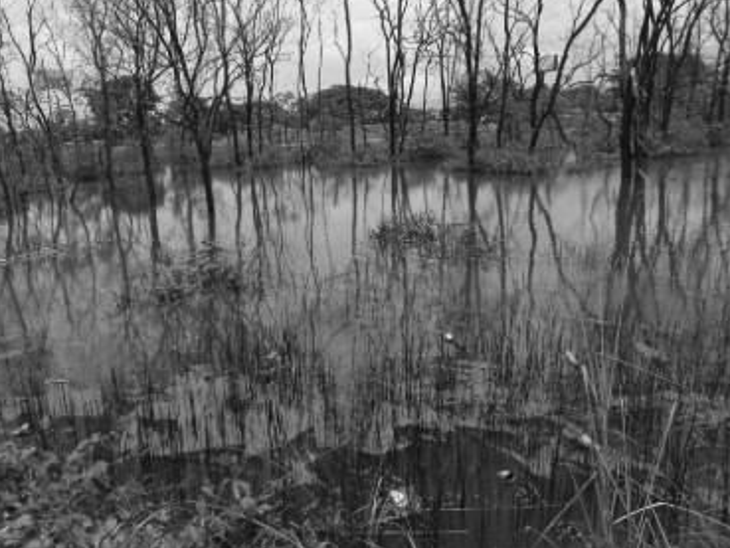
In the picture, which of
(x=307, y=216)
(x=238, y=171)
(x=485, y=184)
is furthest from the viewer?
(x=238, y=171)

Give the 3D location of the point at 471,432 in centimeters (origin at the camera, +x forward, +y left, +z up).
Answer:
(415, -72, -110)

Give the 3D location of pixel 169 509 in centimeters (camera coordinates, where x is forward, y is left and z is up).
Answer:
(316, 114, -136)

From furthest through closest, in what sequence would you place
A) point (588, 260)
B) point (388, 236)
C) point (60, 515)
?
point (388, 236)
point (588, 260)
point (60, 515)

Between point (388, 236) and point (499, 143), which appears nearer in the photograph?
point (388, 236)

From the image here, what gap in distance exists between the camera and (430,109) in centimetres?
6130

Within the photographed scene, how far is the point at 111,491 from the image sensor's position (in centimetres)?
325

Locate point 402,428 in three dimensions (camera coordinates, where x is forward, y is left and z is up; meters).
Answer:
(4.19, -0.24, -1.11)

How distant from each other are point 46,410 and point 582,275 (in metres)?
6.56

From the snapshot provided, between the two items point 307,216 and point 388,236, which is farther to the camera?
point 307,216

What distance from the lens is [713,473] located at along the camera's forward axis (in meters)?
3.69

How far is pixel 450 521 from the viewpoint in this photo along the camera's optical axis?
3.32 meters

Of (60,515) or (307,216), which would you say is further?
(307,216)

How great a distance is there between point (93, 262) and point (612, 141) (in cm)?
2109

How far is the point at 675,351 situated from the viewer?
5162 mm

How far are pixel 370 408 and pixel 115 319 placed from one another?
3923mm

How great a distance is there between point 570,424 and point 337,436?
1629mm

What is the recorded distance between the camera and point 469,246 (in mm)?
9579

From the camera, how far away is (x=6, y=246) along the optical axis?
41.4 feet

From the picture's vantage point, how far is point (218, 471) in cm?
369

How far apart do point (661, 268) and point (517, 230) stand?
3488mm

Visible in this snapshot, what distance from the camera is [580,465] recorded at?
381 cm

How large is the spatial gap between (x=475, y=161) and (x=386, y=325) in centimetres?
1707
